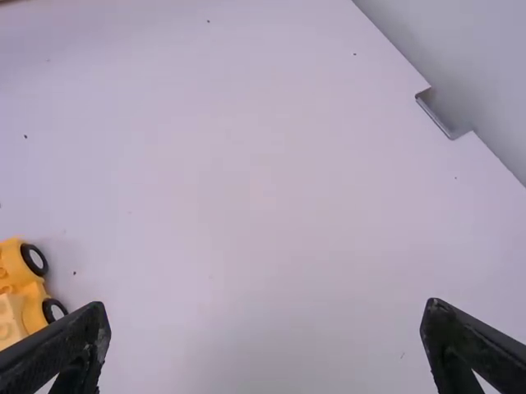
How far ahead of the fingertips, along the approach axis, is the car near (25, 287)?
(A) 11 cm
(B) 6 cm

(A)

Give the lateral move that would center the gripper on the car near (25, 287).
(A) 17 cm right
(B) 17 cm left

(B)

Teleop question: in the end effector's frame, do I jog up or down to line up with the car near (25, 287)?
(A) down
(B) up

(A)

